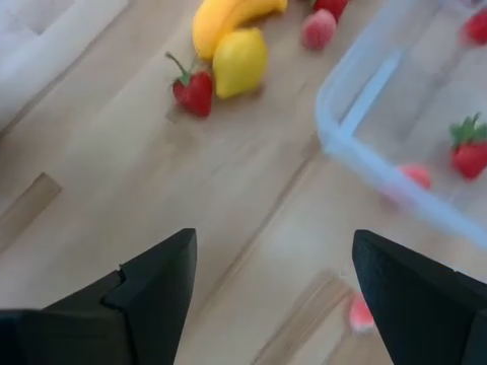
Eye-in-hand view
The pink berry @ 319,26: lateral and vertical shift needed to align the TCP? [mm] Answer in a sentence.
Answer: The sideways and vertical offset from the gripper's axis to the pink berry @ 319,26 is 51 millimetres right and 88 millimetres up.
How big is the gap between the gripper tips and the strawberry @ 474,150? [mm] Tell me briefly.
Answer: The strawberry @ 474,150 sits 232 millimetres from the gripper's fingertips.
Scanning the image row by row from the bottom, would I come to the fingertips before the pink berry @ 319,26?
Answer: Yes.
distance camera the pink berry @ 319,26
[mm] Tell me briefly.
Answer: The depth of the pink berry @ 319,26 is 278 millimetres.
